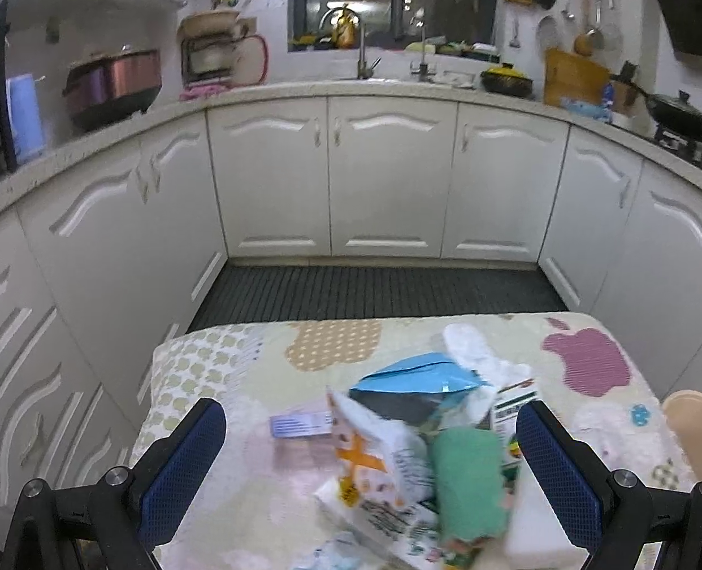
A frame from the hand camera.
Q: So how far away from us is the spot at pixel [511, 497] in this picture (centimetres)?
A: 16.5 cm.
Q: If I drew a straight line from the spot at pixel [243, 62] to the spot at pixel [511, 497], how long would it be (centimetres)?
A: 187.0 cm.
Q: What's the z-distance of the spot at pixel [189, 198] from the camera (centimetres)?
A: 106.4 cm.
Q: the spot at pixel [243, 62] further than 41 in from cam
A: Yes.
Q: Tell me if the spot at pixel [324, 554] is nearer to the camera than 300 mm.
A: Yes.
